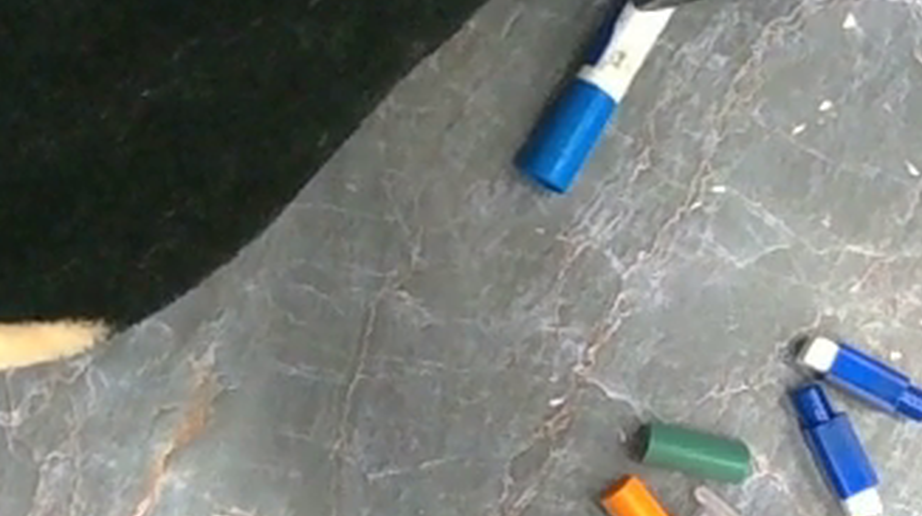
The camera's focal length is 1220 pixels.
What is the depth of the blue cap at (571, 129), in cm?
34.5
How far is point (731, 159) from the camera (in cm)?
36.4
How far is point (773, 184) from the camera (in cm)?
36.5
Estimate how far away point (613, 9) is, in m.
0.36
